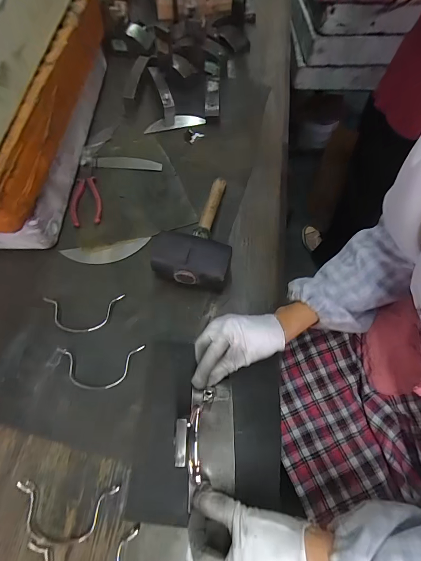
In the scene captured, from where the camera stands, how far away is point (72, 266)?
49.5cm

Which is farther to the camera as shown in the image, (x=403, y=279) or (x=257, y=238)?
(x=257, y=238)

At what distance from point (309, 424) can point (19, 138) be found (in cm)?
56.2

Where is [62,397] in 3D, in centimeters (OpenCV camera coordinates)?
(-20.0, 15.7, 40.6)

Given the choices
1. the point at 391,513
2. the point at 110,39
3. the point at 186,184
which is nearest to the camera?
the point at 391,513

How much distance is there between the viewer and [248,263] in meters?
0.514

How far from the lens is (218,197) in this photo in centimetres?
53.2

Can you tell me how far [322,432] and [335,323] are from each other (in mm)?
165

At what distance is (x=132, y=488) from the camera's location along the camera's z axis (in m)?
0.363

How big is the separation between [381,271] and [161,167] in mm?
437

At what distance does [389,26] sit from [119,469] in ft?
4.368

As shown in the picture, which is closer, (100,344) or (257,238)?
(100,344)

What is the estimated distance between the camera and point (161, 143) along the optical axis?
0.625m

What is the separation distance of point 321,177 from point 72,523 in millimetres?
1298

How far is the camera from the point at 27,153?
40.5 centimetres

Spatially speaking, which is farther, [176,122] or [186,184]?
[176,122]

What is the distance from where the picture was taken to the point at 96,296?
1.553 feet

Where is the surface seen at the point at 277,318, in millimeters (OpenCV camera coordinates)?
(92, 52, 410)

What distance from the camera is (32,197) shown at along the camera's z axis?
432mm

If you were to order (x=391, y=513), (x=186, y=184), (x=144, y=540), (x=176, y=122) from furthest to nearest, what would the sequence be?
(x=176, y=122) > (x=186, y=184) > (x=144, y=540) > (x=391, y=513)

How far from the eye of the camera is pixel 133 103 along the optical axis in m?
0.649

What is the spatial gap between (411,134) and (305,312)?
0.737m

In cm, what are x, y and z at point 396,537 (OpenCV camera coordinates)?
(16.8, 23.2, 27.2)
